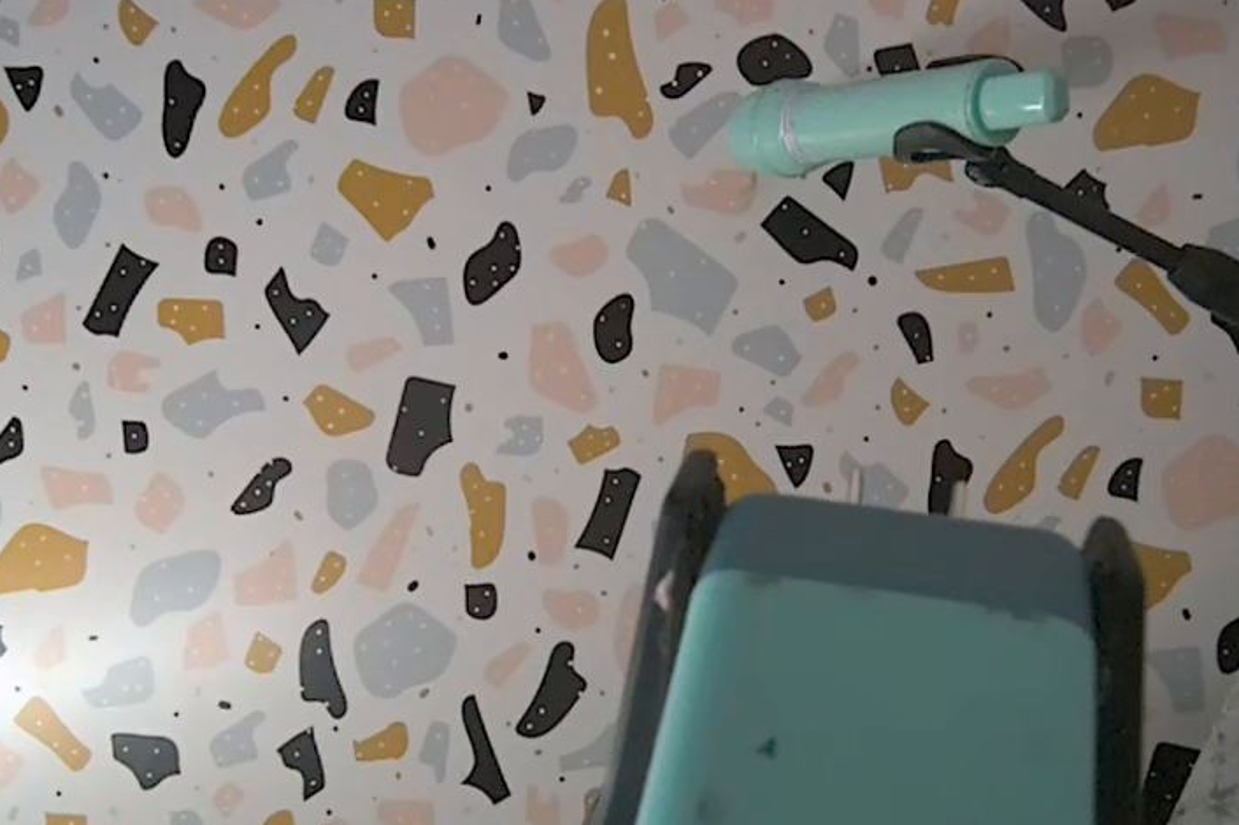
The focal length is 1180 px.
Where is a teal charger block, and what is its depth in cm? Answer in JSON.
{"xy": [864, 803], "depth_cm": 10.4}
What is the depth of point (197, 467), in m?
0.71
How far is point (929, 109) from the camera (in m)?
0.49
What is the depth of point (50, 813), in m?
0.72
